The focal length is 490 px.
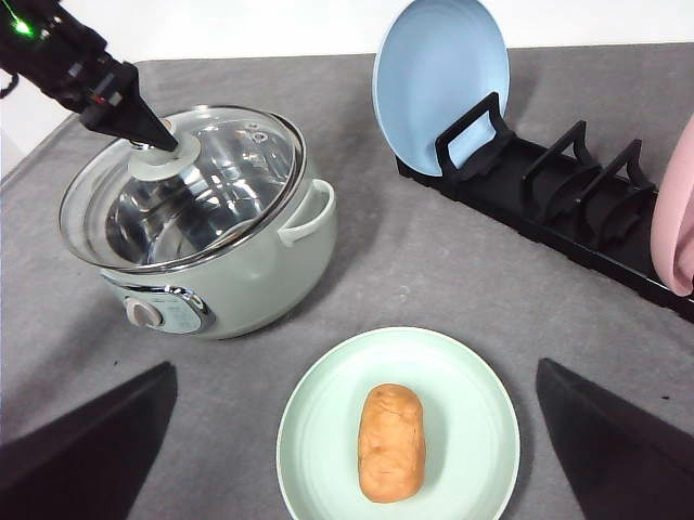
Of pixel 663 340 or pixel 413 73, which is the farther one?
pixel 413 73

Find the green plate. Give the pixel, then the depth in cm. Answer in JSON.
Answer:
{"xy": [325, 434], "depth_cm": 43.4}

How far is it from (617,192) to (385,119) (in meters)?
0.26

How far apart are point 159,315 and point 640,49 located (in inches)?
28.27

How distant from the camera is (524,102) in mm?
675

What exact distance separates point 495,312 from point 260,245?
236mm

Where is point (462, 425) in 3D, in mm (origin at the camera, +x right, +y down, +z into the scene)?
(89, 141, 415)

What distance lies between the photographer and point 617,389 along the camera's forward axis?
0.41 meters

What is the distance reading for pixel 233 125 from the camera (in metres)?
0.55

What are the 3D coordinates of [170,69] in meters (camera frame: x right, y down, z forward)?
(-0.376, -0.383, 0.999)

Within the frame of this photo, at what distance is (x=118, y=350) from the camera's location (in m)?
0.56

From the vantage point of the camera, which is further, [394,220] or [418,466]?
[394,220]

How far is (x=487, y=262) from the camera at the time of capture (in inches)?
20.54

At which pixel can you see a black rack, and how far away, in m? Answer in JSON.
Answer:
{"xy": [541, 194], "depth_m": 0.542}

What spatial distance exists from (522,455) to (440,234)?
25.1 centimetres

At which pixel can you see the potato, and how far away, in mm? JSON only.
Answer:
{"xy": [393, 443], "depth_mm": 371}

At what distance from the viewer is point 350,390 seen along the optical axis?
0.46 meters

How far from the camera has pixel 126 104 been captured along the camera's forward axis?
418mm

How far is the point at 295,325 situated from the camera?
526 millimetres

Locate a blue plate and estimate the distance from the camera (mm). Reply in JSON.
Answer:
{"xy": [444, 80], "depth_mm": 582}
